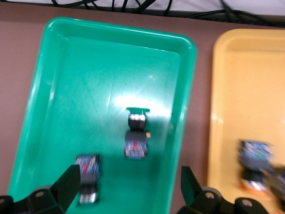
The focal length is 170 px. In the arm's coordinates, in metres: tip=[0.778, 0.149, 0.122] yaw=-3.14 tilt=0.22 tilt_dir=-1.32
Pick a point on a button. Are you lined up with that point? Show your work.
Button: at (254, 167)
Spot straight below the gripper: (139, 154)
Gap right in the image ≈ 0.170 m
Gap up in the image ≈ -0.021 m
Image right, in the arm's axes = (cos(yaw), sin(yaw)) = (cos(-3.14), sin(-3.14)) = (-1.000, -0.002)
Image up, in the arm's axes = (-sin(yaw), cos(yaw)) = (0.002, -1.000)
Move = gap right · image right + gap up · image up = 0.170 · (-1.000, -0.002) + (-0.021) · (0.002, -1.000) = (-0.170, 0.021) m
New position = tip + move = (0.778, 0.149) + (-0.170, 0.021) = (0.608, 0.170) m
Length of the move = √((-0.170)² + 0.021²) = 0.171 m
Lined up (within 0.02 m)? 0.171 ≥ 0.02, so no
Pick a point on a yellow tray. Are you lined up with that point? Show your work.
Yellow tray: at (249, 89)
Spot straight below the gripper: (139, 154)
Gap right in the image ≈ 0.182 m
Gap up in the image ≈ 0.099 m
Image right, in the arm's axes = (cos(yaw), sin(yaw)) = (cos(-3.14), sin(-3.14)) = (-1.000, -0.002)
Image up, in the arm's axes = (-sin(yaw), cos(yaw)) = (0.002, -1.000)
Move = gap right · image right + gap up · image up = 0.182 · (-1.000, -0.002) + 0.099 · (0.002, -1.000) = (-0.182, -0.099) m
New position = tip + move = (0.778, 0.149) + (-0.182, -0.099) = (0.596, 0.050) m
Length of the move = √((-0.182)² + (-0.099)²) = 0.207 m
Lined up (within 0.02 m)? 0.207 ≥ 0.02, so no
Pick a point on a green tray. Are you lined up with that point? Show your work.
Green tray: at (111, 67)
Spot straight below the gripper: (139, 154)
Gap right in the image ≈ -0.048 m
Gap up in the image ≈ 0.142 m
Image right, in the arm's axes = (cos(yaw), sin(yaw)) = (cos(-3.14), sin(-3.14)) = (-1.000, -0.002)
Image up, in the arm's axes = (-sin(yaw), cos(yaw)) = (0.002, -1.000)
Move = gap right · image right + gap up · image up = -0.048 · (-1.000, -0.002) + 0.142 · (0.002, -1.000) = (0.048, -0.142) m
New position = tip + move = (0.778, 0.149) + (0.048, -0.142) = (0.826, 0.007) m
Length of the move = √(0.048² + (-0.142)²) = 0.150 m
Lined up (within 0.02 m)? 0.150 ≥ 0.02, so no
